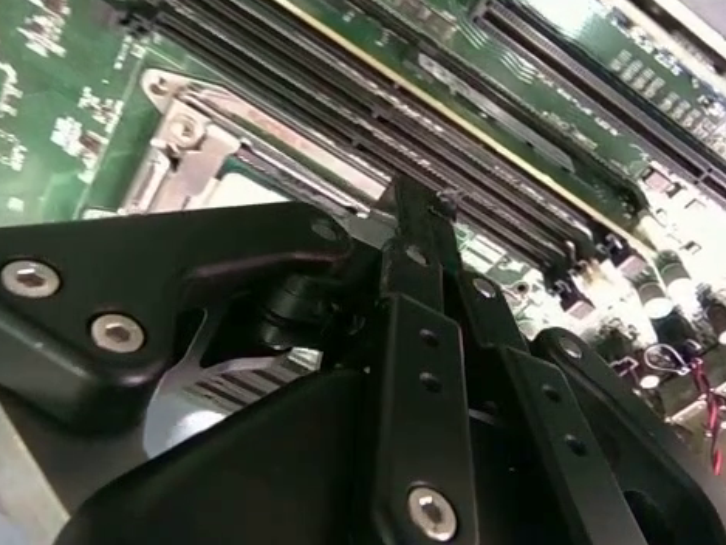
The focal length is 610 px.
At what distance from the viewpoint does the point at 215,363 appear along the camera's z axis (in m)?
0.101

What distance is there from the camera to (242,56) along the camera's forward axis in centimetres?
15.8

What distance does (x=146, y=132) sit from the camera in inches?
7.01

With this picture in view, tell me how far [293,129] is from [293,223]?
2.83 inches

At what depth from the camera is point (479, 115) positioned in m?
0.161

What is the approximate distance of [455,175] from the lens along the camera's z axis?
0.569 feet

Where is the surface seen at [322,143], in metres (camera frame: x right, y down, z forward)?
(-0.012, -0.037, 0.175)

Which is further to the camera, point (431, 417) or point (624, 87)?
point (624, 87)

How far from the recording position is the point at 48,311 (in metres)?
0.069

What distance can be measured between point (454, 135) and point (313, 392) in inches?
4.07

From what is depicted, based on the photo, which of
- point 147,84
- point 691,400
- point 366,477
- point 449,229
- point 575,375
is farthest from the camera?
point 691,400

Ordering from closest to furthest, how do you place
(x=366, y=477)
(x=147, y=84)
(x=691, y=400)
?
(x=366, y=477)
(x=147, y=84)
(x=691, y=400)

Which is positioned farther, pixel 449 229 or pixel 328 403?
pixel 449 229

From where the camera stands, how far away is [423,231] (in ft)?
0.432

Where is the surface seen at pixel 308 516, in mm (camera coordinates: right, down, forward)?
(-6, 26, 66)

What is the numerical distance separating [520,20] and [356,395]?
0.100 metres

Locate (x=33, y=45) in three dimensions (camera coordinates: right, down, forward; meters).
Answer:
(-0.091, -0.062, 0.166)

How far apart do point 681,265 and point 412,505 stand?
15.4cm

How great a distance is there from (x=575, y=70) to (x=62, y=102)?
141 mm

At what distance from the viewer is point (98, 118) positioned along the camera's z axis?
17.7 centimetres

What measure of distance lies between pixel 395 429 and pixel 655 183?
13.2cm

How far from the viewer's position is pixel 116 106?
0.174 metres

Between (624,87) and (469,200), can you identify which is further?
(469,200)
